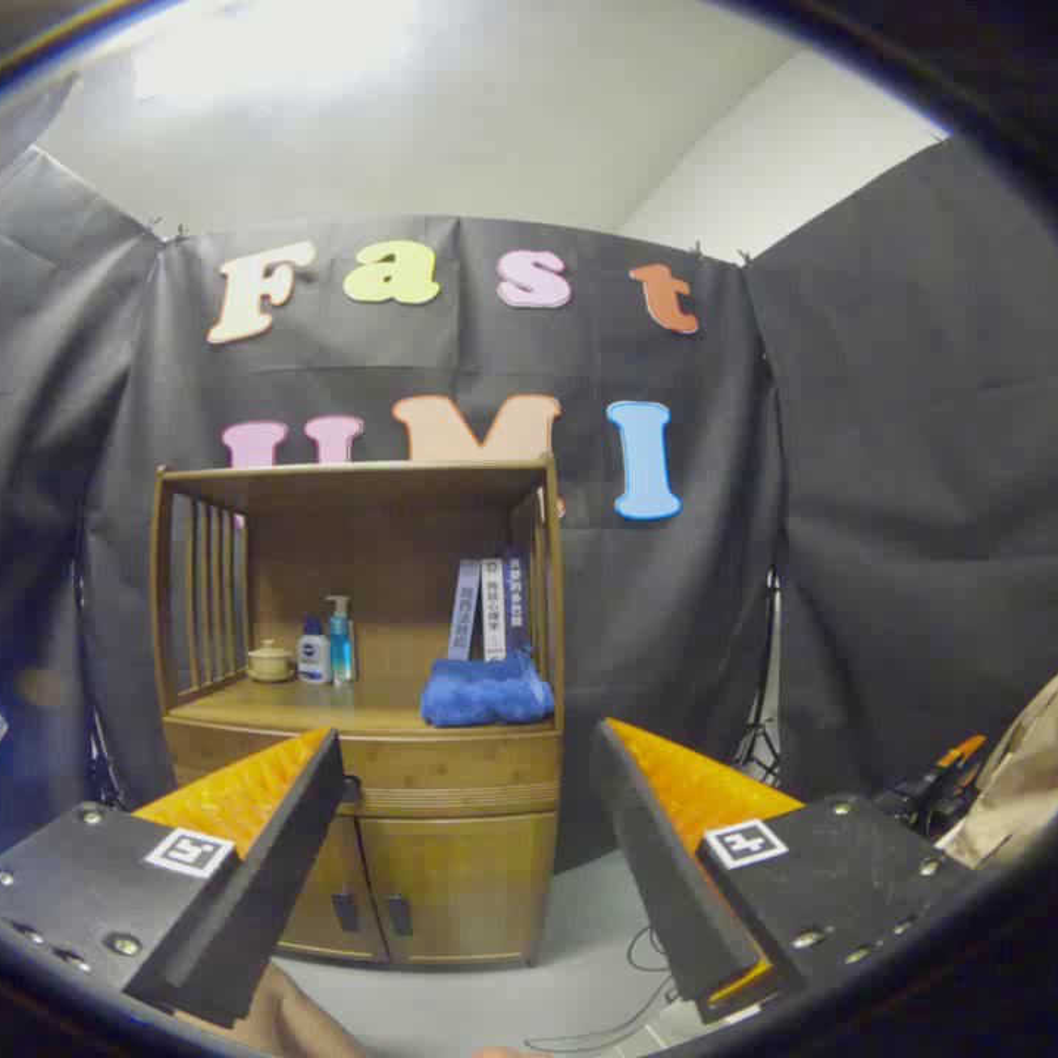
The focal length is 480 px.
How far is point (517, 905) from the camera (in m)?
0.550
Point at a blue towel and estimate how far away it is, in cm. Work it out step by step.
Position in the image: (482, 692)
Endpoints: (424, 692), (549, 687)
Apparent span = √((549 - 424)² + (692 - 687)²) = 125 px
Actual span ≈ 16.3 cm
Depth = focal length × actual span / apparent span = 480 × 16.3 / 125 = 62.6 cm
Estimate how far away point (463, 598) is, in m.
0.786
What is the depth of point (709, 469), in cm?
103.6
